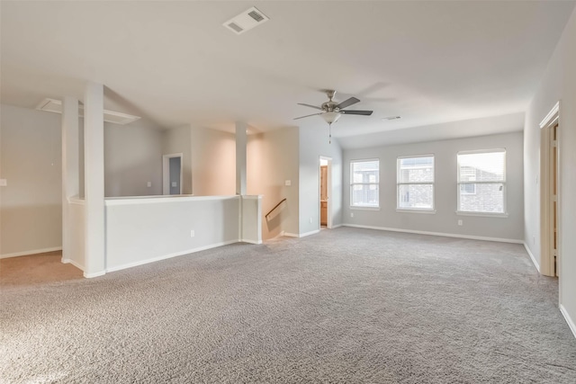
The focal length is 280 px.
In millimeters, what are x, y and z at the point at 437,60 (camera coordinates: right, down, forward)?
(1708, -1497, 3141)

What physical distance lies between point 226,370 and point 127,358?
746 mm

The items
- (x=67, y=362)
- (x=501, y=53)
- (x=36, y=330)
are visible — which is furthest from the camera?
(x=501, y=53)

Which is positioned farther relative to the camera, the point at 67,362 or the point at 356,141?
the point at 356,141

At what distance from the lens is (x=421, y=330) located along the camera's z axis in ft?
7.63

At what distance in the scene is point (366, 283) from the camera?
347 centimetres

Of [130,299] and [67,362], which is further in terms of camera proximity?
[130,299]

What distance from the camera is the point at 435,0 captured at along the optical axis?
83.7 inches

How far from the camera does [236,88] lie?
405 centimetres

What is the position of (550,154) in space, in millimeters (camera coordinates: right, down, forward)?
(3477, -501, 3652)

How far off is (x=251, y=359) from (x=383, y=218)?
6521mm

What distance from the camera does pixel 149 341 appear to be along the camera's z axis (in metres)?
2.17

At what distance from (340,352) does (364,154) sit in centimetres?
675

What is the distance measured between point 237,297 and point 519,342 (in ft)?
8.32

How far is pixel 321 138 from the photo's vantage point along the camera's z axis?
745 cm

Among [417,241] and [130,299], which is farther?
[417,241]

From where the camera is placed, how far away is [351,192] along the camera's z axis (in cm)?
837

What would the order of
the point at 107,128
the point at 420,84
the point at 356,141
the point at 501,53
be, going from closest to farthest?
the point at 501,53 → the point at 420,84 → the point at 107,128 → the point at 356,141

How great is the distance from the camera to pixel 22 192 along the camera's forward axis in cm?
484

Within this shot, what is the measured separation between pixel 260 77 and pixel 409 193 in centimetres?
540

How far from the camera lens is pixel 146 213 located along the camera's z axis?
4445mm

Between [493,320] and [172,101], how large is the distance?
5.18 meters

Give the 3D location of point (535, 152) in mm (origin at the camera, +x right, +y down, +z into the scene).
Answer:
(3788, -605, 4211)
